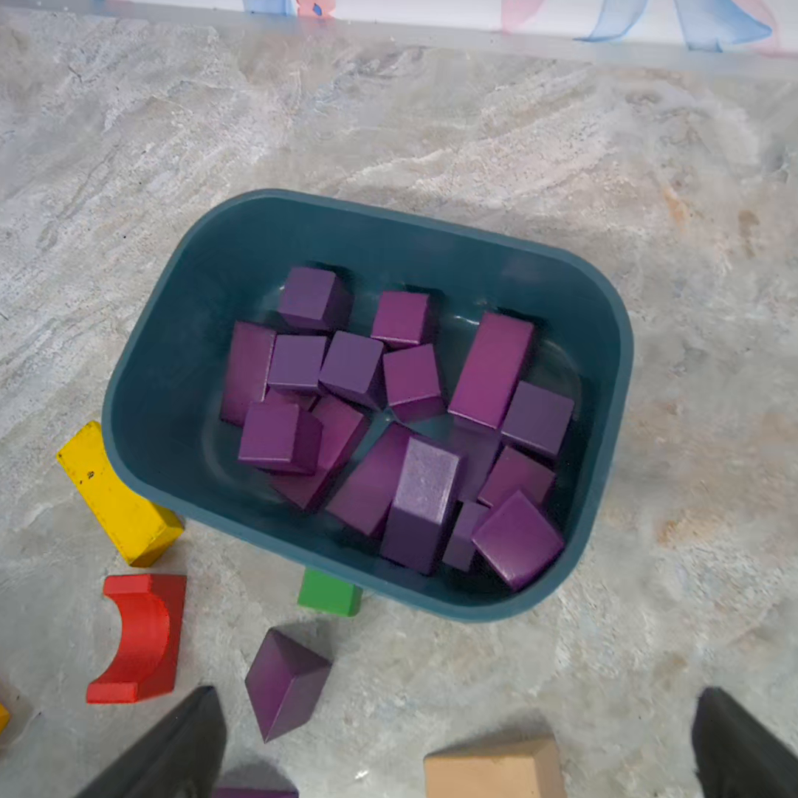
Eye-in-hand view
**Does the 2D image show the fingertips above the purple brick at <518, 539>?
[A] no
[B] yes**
[A]

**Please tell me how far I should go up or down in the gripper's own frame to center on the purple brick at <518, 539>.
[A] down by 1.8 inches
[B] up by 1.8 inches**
[A]

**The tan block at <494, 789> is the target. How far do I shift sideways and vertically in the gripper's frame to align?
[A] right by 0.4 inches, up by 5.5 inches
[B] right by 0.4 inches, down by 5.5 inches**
[B]

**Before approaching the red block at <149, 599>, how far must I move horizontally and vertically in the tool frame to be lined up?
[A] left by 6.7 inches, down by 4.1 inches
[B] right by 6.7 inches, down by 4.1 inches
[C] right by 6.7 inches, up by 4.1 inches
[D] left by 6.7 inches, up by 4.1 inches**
[A]

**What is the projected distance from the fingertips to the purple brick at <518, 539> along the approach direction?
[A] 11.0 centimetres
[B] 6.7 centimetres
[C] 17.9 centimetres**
[A]

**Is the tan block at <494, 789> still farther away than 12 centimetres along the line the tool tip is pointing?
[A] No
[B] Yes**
[A]

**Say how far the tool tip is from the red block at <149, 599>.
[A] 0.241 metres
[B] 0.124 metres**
[A]

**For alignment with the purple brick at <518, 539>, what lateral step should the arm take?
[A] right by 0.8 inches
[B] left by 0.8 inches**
[A]

